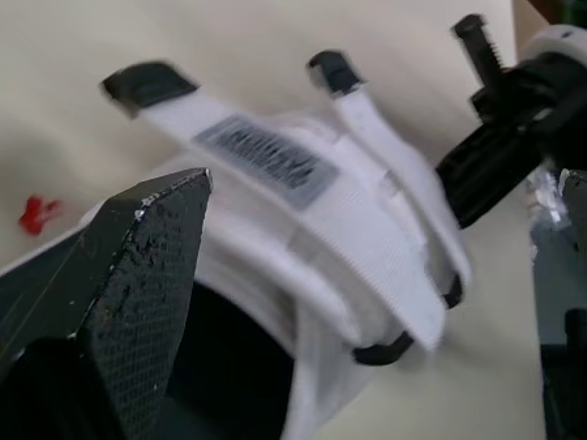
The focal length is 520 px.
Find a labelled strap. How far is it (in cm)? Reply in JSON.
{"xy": [316, 193], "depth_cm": 14.5}
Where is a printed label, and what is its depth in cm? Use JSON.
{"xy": [266, 154], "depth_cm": 15.3}
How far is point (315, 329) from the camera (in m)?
0.14
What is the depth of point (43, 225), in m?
0.15
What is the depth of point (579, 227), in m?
0.10
